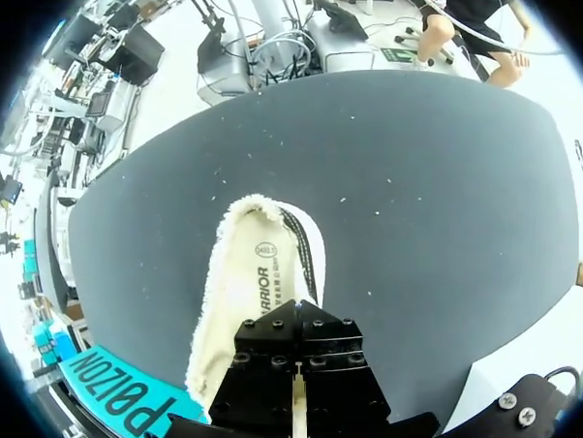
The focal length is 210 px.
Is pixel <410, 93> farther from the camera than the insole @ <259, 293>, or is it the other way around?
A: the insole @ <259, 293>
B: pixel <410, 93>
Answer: B
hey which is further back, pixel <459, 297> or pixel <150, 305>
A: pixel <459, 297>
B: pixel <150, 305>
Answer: B
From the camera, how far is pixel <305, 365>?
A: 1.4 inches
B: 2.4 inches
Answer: B
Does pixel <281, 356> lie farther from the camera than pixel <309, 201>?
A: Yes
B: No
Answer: B
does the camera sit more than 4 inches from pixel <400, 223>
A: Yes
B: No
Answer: A
